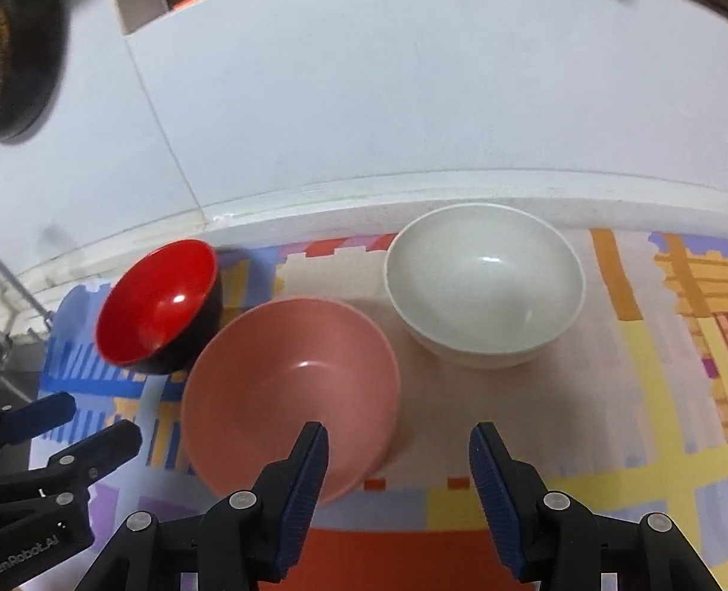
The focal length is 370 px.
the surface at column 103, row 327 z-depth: 23 cm
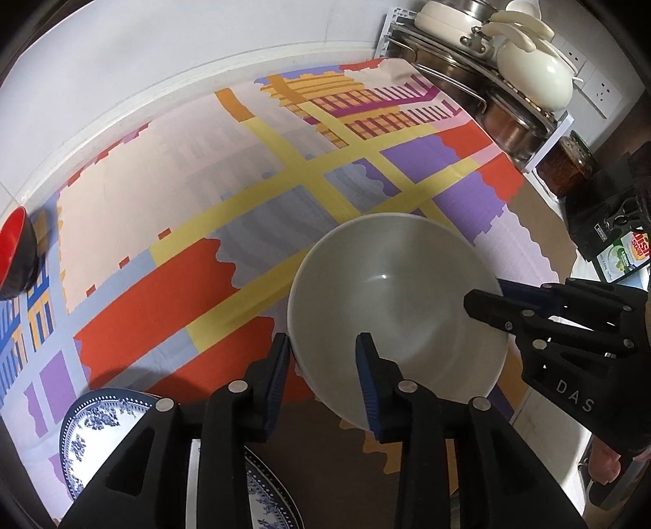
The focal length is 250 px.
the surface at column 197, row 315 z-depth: 17 cm
